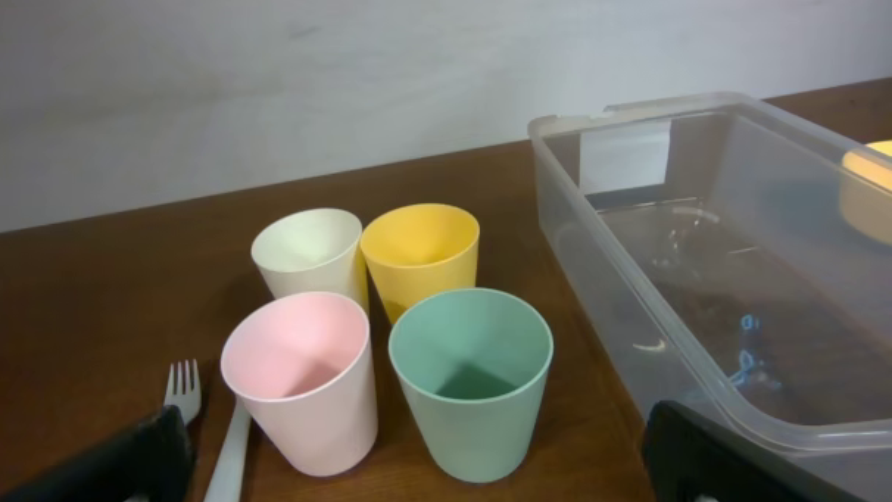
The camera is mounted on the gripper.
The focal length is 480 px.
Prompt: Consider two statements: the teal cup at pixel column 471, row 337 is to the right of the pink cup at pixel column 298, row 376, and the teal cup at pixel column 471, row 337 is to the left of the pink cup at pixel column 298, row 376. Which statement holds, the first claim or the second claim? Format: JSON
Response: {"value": "the first claim"}

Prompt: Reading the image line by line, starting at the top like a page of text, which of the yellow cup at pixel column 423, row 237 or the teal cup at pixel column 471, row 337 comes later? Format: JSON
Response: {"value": "the teal cup"}

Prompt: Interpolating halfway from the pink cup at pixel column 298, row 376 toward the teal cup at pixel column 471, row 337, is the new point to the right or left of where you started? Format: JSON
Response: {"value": "right"}

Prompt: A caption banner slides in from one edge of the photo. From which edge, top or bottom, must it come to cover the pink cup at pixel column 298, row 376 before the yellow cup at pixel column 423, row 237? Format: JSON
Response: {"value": "bottom"}

